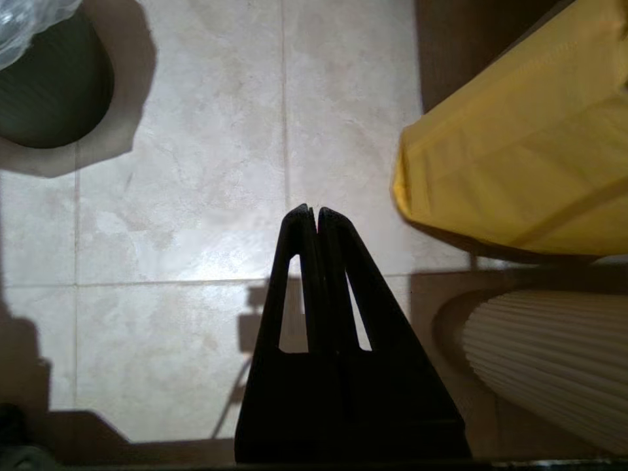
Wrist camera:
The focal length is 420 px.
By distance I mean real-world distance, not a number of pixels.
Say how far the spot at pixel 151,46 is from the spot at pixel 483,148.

48.9cm

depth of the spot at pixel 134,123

60.4cm

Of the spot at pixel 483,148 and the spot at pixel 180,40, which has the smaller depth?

the spot at pixel 483,148

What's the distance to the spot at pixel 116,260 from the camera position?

58.2cm

